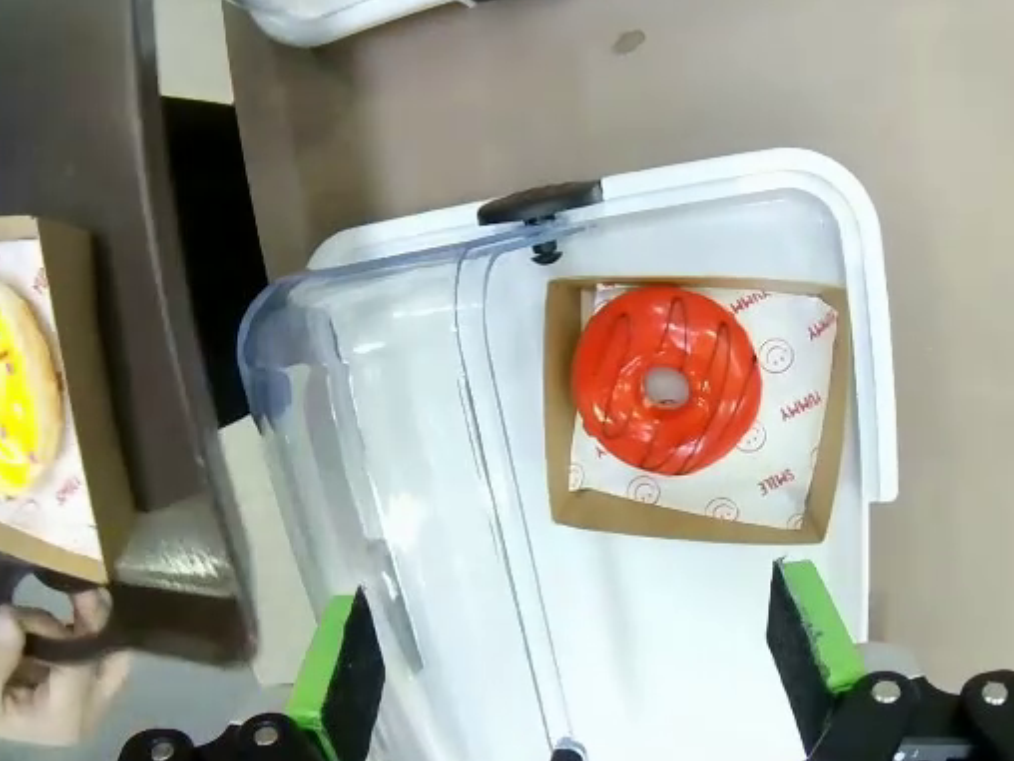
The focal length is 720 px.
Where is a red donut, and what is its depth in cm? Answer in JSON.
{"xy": [667, 374], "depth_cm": 33.8}
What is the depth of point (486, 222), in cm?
30.9
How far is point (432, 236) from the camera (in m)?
0.364
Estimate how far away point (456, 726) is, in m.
0.468
